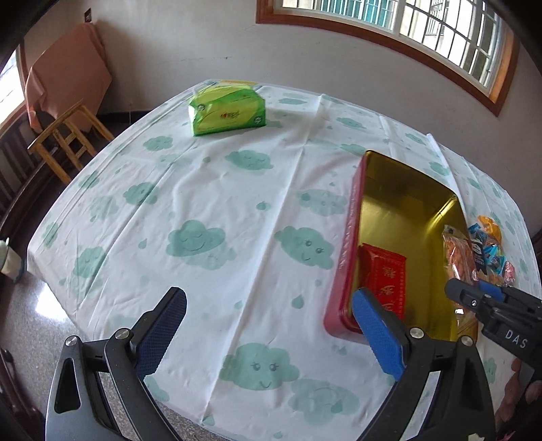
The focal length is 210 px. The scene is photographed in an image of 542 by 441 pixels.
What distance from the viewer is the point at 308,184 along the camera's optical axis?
0.27 meters

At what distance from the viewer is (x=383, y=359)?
6.5 centimetres

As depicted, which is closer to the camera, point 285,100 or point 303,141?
point 303,141

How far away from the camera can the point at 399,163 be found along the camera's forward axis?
245 mm

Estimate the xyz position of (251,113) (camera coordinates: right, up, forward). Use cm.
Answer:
(-3.1, 20.3, 32.2)

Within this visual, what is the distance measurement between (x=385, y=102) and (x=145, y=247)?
49.97 inches

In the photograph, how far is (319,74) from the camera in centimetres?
89.7

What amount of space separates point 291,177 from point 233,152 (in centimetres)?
10.1

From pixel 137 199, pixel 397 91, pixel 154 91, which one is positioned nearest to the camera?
pixel 137 199

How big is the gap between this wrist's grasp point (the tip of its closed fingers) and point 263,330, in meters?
0.07

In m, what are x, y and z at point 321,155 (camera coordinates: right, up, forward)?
(0.082, 0.119, 0.310)

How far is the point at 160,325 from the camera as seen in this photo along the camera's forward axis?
7.6cm

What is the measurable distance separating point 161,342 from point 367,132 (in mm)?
481

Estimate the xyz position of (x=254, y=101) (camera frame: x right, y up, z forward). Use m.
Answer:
(-0.026, 0.221, 0.311)

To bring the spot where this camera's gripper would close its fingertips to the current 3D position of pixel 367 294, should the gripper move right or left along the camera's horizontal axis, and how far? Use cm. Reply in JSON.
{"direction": "right", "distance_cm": 5.2}

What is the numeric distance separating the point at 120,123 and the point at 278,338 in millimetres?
2380

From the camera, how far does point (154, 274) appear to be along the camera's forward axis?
192 millimetres

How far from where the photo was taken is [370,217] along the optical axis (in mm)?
249

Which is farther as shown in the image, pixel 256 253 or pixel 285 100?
pixel 285 100

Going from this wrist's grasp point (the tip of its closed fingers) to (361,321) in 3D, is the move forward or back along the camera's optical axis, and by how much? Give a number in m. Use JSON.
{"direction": "back", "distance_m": 0.037}

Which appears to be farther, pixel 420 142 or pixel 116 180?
pixel 420 142

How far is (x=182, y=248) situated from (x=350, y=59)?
1.20 meters

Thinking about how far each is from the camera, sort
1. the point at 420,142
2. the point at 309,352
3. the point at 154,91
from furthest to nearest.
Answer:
the point at 154,91
the point at 420,142
the point at 309,352

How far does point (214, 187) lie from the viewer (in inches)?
10.28

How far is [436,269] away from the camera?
0.689 ft

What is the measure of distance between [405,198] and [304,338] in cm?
25.6

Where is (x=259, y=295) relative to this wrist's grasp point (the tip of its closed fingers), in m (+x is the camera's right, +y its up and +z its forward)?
(-0.009, -0.026, 0.058)
